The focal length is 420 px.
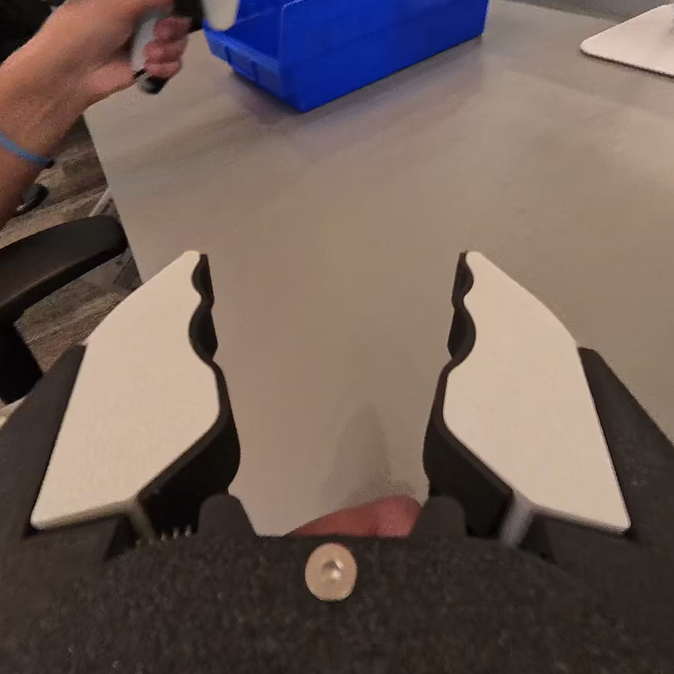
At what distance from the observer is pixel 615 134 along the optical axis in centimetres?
31.4

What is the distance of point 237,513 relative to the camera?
2.44 inches

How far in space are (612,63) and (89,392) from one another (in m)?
0.53

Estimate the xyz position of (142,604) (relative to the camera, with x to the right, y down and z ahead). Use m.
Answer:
(-0.022, 0.029, 0.051)

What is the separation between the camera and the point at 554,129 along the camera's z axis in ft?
1.08

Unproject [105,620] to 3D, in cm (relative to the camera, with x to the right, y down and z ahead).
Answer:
(-2.5, 3.0, 5.0)

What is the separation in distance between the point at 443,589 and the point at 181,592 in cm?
3.0

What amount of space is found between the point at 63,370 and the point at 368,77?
1.494 feet

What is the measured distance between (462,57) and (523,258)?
329 millimetres

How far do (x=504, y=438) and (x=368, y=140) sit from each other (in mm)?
352

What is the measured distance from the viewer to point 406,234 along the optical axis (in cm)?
28.3

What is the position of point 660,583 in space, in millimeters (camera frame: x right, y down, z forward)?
(40, 30, 57)

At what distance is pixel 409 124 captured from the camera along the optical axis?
14.54 inches

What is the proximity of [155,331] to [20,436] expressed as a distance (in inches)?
1.15

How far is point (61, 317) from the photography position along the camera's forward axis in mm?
1357

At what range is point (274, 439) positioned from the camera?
0.21 metres

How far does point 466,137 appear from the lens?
34.4cm

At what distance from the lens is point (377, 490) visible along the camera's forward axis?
0.634ft
